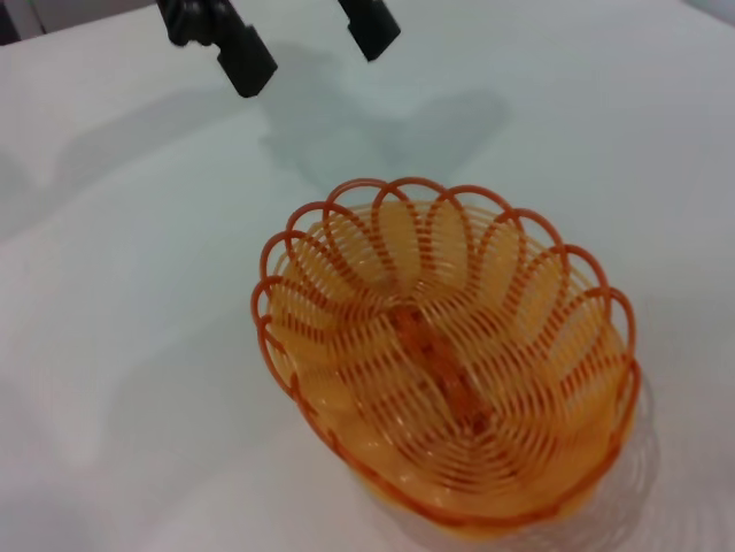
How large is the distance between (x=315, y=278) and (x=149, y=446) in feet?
0.326

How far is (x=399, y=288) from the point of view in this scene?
326 millimetres

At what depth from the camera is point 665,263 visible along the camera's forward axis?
0.332 meters

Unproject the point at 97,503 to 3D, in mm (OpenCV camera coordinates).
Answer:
(-105, 85, 266)

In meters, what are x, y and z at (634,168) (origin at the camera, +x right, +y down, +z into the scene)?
(0.143, -0.060, 0.385)

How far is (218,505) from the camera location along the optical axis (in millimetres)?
261

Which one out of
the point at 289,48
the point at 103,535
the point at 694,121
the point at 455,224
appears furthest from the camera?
the point at 289,48

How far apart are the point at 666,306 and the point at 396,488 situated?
0.521 feet

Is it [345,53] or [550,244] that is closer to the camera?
[550,244]

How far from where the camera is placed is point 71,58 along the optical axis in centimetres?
53.0

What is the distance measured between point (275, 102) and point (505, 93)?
0.497ft

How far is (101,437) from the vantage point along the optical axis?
28.6 cm

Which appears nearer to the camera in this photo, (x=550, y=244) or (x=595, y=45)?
(x=550, y=244)

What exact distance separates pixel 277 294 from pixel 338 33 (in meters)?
0.301

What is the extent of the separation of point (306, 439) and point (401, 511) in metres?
0.049

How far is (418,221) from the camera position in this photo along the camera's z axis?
1.081ft

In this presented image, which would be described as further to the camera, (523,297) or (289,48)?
(289,48)

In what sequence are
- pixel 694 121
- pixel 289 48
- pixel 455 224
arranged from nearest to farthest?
pixel 455 224, pixel 694 121, pixel 289 48

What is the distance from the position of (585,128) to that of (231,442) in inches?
10.87

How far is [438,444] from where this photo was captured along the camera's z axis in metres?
0.267

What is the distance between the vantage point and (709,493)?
0.821ft

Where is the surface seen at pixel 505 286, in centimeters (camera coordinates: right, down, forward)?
(5.8, 0.4, 30.9)

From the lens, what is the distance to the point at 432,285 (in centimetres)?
32.6
